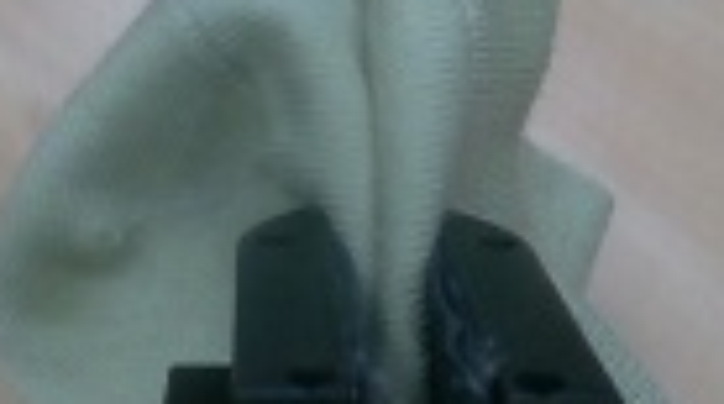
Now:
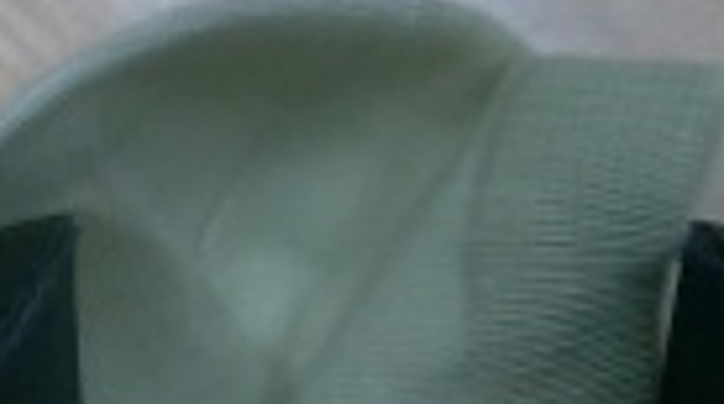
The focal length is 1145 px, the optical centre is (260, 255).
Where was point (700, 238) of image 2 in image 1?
on the gripper
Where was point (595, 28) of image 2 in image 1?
out of view
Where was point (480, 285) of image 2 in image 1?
out of view
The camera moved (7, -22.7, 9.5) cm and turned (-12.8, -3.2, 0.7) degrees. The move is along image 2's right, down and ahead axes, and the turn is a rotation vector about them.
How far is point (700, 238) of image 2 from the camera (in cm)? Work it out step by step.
Same point in image 1: it moves with the camera, so can't triangulate
Depth ≈ 9.2 cm
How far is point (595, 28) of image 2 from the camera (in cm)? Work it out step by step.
Same point in image 1: out of view, so can't triangulate
Depth ≈ 12.4 cm
